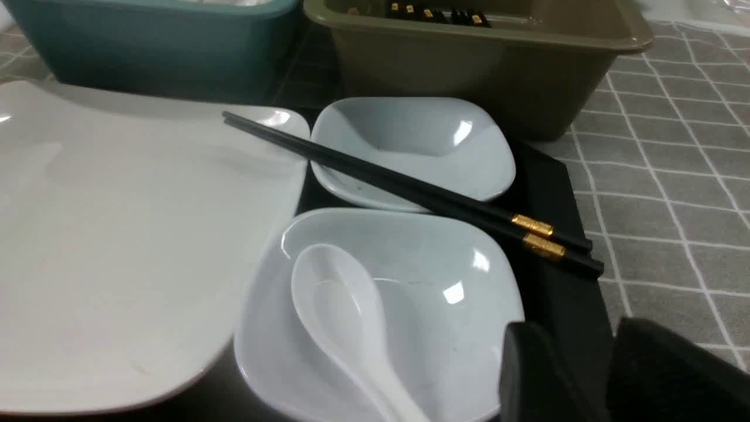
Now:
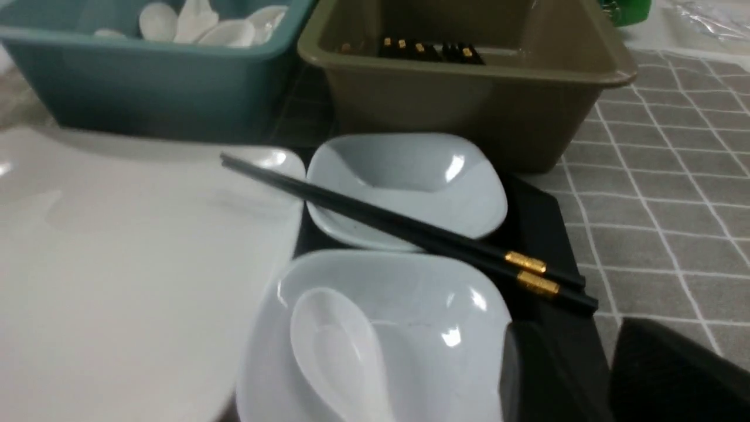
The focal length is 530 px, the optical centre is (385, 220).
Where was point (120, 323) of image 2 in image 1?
[120, 275]
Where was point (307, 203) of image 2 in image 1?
[311, 162]
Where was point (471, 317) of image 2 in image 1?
[475, 277]
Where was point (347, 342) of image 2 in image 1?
[349, 300]
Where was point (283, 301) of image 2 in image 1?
[286, 253]
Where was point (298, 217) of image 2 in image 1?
[302, 175]
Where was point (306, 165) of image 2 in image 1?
[310, 125]
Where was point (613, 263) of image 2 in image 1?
[618, 231]
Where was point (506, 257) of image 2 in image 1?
[513, 219]
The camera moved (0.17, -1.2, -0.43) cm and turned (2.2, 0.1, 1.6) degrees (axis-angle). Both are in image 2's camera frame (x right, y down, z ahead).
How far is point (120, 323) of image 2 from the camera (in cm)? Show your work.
Match in image 1: (120, 275)
Lens distortion: small
Without the rotation = (120, 275) rotated by (-2.2, -0.1, -1.6) degrees = (119, 303)
Disparity in y = 303 - 323 = -20 px
Pixels from centre = 303 - 220 = 83 px
Depth = (focal length · move down - pixels from centre · move ahead) / disparity = (530 · (-1.2) - 83 · (-0.43)) / (-20) = (-636 - (-35.69)) / (-20) = -600.31 / (-20) = 30.0 cm
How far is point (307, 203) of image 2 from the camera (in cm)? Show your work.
Match in image 1: (311, 162)
Lens distortion: small
Without the rotation = (311, 162) rotated by (-2.2, -0.1, -1.6) degrees = (309, 185)
Disparity in y = 185 - 203 = -18 px
Pixels from centre = 185 - 220 = -35 px
Depth = (focal length · move down - pixels from centre · move ahead) / disparity = (530 · (-1.2) - (-35) · (-0.43)) / (-18) = (-636 - 15.05) / (-18) = -651.05 / (-18) = 36.2 cm
